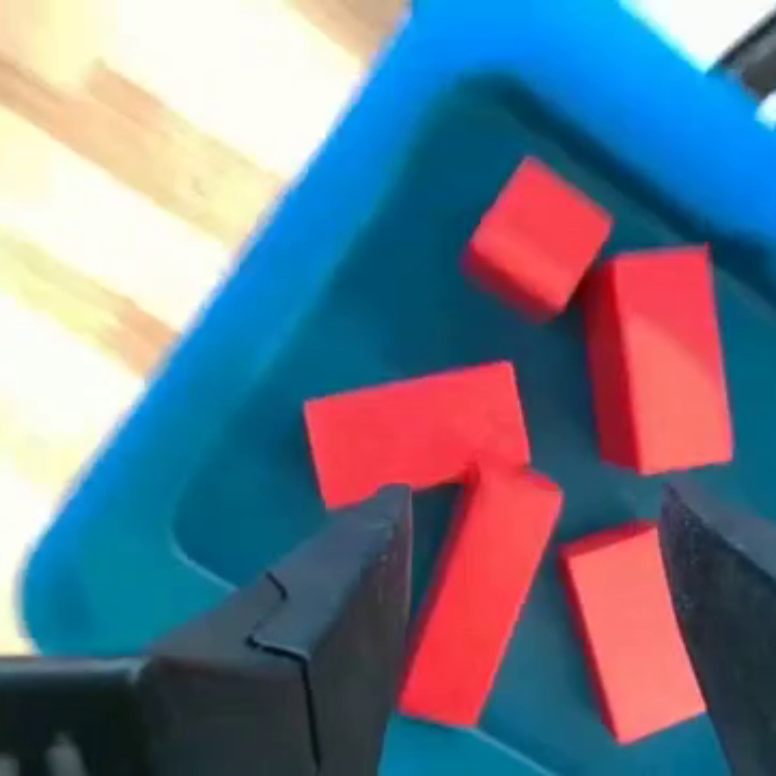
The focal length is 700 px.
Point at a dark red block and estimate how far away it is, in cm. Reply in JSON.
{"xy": [537, 240], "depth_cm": 19.2}
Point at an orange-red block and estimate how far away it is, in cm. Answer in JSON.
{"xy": [514, 499], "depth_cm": 19.5}
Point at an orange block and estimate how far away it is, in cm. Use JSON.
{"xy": [404, 432], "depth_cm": 19.9}
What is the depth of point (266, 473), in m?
0.210
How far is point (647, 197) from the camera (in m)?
0.222
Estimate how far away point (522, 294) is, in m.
0.202
